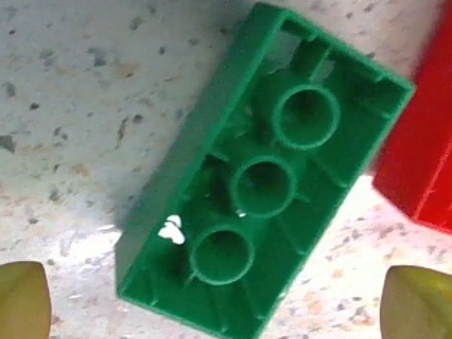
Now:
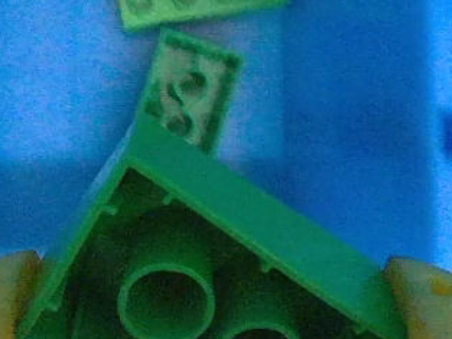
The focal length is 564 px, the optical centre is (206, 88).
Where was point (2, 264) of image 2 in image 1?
on the gripper
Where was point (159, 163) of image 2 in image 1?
moved
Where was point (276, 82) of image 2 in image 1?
out of view
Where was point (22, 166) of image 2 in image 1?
out of view
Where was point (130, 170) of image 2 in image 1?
on the gripper
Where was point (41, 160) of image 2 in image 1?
out of view
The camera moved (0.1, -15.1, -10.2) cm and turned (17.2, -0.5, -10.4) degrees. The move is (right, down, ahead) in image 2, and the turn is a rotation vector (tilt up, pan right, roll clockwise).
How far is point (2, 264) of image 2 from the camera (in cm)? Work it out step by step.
In image 1: it moves with the camera, so can't triangulate
Depth ≈ 8.5 cm
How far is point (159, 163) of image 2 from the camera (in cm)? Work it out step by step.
In image 1: it moved, so can't triangulate
Depth ≈ 8.2 cm
